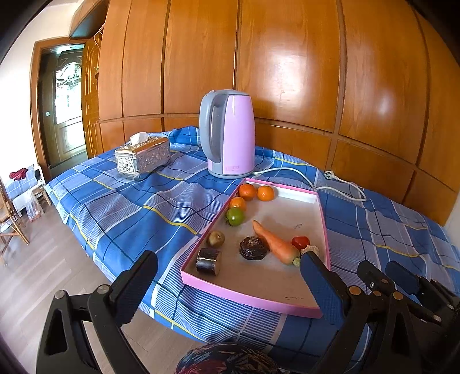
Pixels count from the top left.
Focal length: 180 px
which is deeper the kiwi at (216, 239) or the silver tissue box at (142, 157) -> the silver tissue box
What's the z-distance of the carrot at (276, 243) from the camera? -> about 0.255 m
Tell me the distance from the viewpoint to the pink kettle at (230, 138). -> about 0.439 m
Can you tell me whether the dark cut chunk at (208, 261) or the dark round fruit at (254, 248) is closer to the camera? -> the dark cut chunk
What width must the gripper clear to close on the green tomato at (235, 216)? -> about 0.035 m
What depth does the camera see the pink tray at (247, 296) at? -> about 0.173 m
